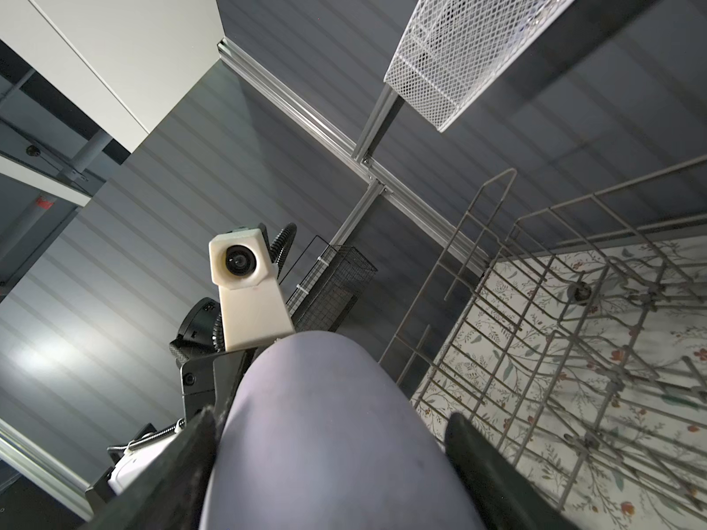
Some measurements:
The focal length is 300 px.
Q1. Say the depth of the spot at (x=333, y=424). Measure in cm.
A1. 7.7 centimeters

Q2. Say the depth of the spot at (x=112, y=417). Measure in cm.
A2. 67.0 centimeters

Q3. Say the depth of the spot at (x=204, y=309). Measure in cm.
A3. 26.2 centimeters

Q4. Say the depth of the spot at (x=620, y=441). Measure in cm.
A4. 34.8 centimeters

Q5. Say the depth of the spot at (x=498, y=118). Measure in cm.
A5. 50.7 centimeters

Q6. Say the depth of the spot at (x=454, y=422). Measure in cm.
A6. 9.4 centimeters

